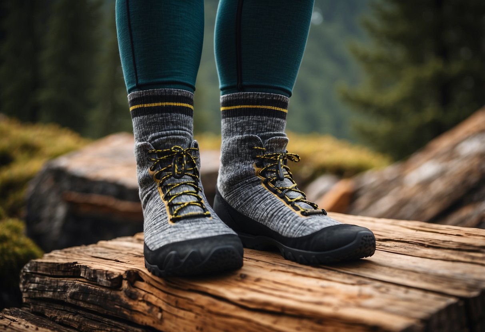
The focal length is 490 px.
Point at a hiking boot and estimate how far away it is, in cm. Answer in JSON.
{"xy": [279, 206], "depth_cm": 59.9}
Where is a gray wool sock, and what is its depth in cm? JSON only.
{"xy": [170, 168], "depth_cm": 60.1}
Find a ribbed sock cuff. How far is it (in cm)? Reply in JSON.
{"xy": [253, 113], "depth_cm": 62.9}
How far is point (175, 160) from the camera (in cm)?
59.4
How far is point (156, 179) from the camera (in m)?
0.605
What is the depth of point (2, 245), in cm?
88.1
